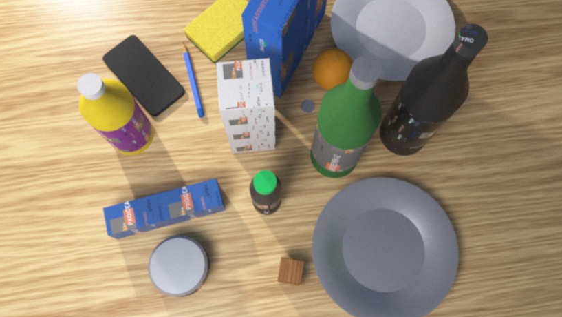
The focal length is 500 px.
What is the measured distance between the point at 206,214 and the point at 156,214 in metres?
0.075

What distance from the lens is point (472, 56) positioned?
1.720ft

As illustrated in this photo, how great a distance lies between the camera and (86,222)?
0.761 meters

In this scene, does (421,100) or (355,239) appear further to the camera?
(355,239)

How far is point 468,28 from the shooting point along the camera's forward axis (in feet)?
1.699

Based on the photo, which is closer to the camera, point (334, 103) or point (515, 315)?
point (334, 103)

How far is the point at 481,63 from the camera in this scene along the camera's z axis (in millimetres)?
839

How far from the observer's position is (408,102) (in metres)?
0.640

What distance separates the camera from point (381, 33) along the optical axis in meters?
0.849

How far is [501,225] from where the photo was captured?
2.506ft

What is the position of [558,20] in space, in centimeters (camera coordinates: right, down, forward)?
(47.7, -23.7, 86.3)

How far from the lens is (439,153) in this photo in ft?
2.609

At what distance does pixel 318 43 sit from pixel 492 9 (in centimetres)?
30.9

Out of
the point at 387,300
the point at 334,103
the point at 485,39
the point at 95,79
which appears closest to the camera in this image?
the point at 485,39

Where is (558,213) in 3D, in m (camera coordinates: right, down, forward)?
(0.426, 0.084, 0.769)

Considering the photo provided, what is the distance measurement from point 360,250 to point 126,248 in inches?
13.74

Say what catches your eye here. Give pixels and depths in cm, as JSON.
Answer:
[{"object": "bottle", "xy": [265, 192], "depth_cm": 64.7}, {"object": "pencil", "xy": [192, 82], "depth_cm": 81.7}, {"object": "plate", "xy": [384, 251], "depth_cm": 74.8}, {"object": "box", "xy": [164, 209], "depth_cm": 72.2}]

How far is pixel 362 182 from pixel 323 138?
15.5cm
